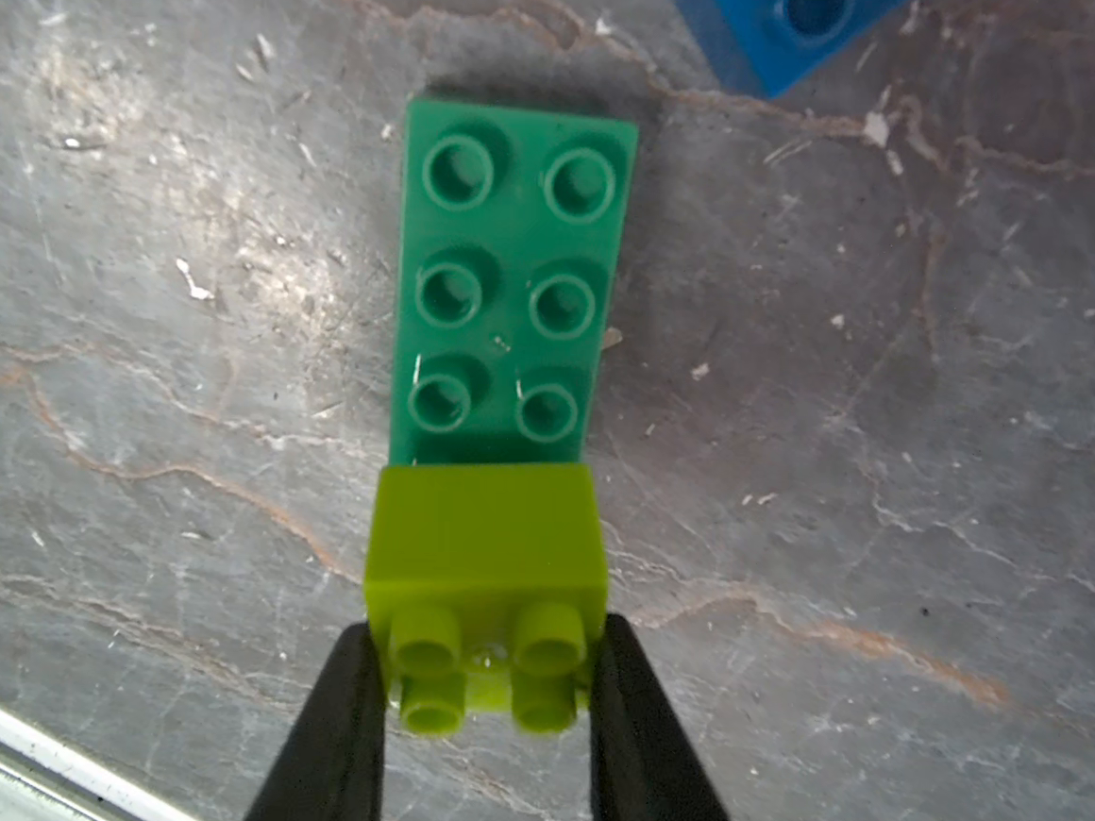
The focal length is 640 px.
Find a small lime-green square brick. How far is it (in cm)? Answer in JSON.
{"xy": [485, 582], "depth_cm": 8.4}
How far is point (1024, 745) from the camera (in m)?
0.15
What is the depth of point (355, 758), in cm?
7.4
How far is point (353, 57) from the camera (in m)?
0.10
